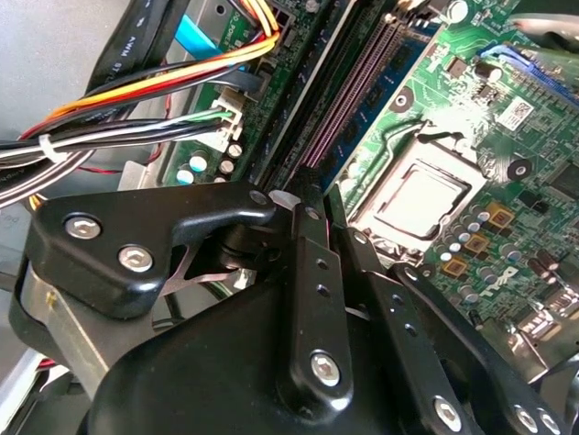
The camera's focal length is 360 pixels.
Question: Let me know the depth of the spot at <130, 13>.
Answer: approximately 0.092 meters

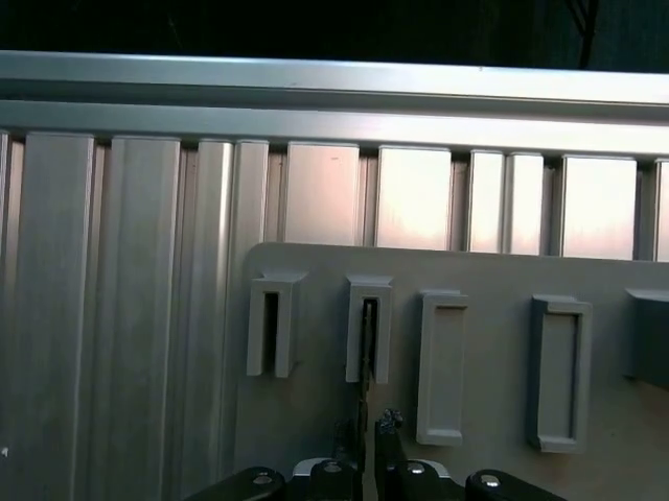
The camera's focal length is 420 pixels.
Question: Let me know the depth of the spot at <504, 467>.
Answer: approximately 0.171 meters

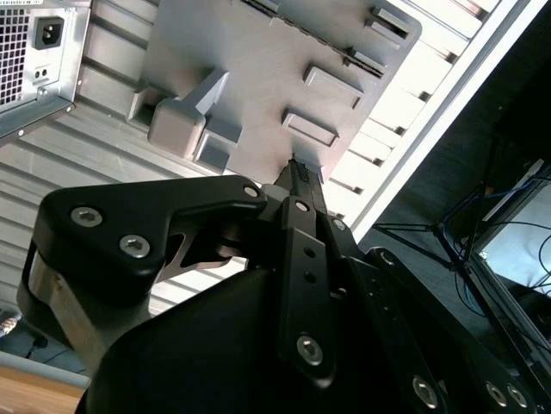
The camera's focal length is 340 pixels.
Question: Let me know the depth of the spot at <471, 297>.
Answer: approximately 1.545 meters

